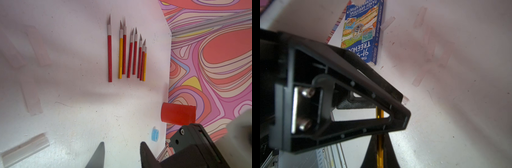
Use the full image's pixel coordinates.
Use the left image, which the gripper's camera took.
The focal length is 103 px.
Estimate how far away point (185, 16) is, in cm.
59.6
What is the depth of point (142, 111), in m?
0.38
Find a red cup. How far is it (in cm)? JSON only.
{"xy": [178, 113], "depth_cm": 51.1}
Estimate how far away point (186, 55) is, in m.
0.69
